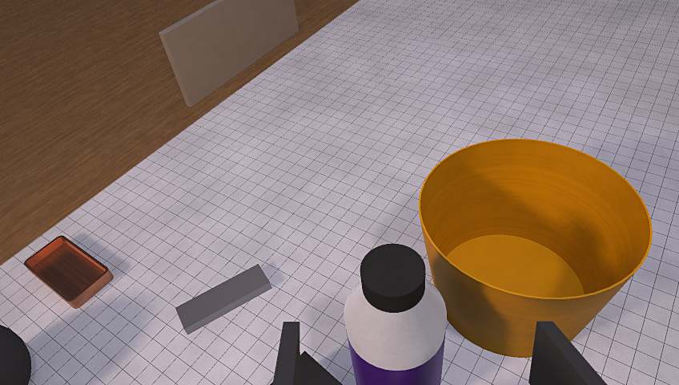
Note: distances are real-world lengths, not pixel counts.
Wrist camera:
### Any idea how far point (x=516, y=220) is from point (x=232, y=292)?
roughly 218mm

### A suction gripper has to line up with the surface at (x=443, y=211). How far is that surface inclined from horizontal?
roughly 81°

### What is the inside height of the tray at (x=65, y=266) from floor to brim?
roughly 8mm

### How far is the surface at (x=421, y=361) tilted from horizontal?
roughly 90°

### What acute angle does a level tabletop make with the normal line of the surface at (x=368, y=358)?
roughly 0°

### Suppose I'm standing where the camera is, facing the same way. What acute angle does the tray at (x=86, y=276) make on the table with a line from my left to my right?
roughly 36°

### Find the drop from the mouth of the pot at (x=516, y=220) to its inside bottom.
roughly 83mm

